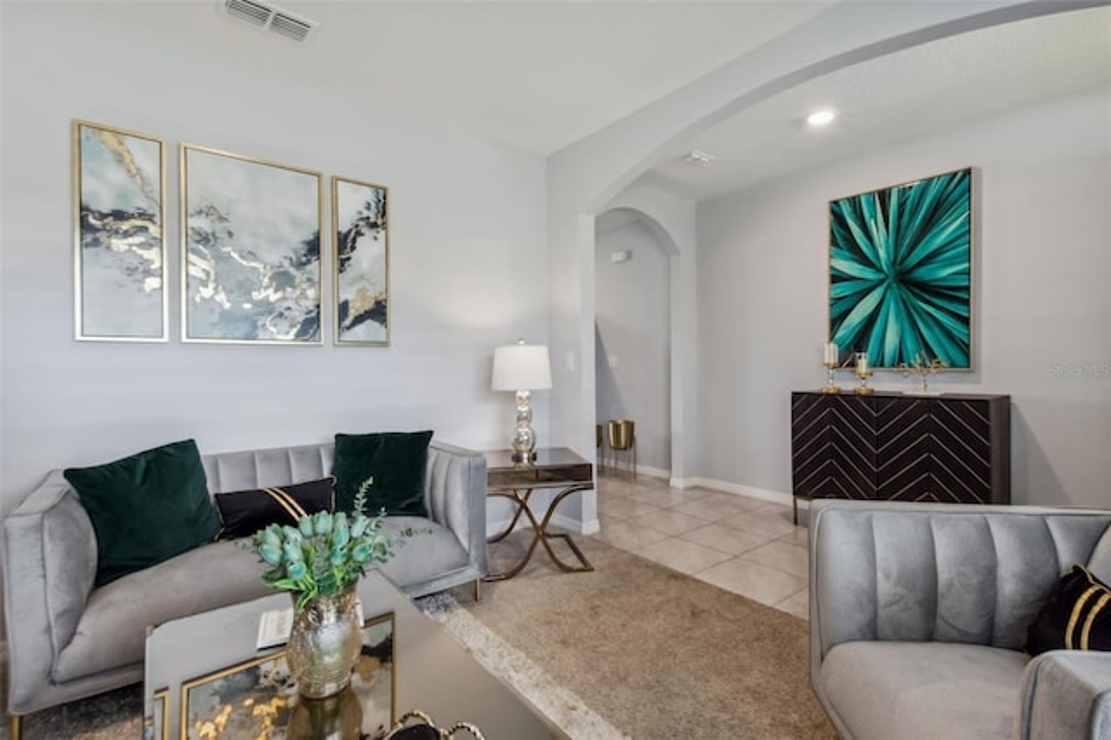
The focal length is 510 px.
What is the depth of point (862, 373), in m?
3.73
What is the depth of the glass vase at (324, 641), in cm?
117.9
